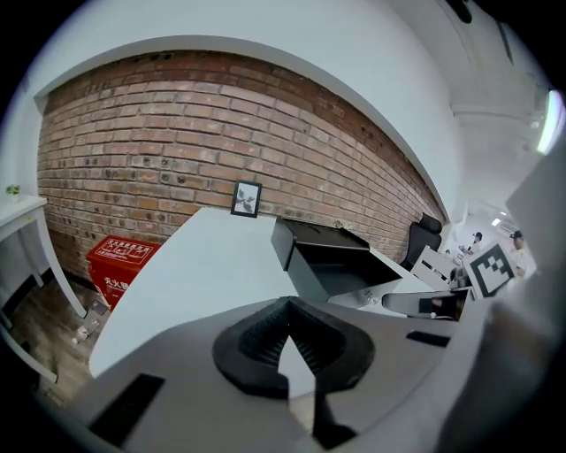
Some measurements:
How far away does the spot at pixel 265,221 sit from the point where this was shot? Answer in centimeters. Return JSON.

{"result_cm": 54.4}

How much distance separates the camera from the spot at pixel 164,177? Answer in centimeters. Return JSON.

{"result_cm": 42.0}

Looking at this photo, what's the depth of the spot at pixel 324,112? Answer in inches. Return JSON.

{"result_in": 20.1}

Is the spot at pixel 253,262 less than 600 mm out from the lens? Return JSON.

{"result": true}

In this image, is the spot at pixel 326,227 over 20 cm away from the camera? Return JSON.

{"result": true}

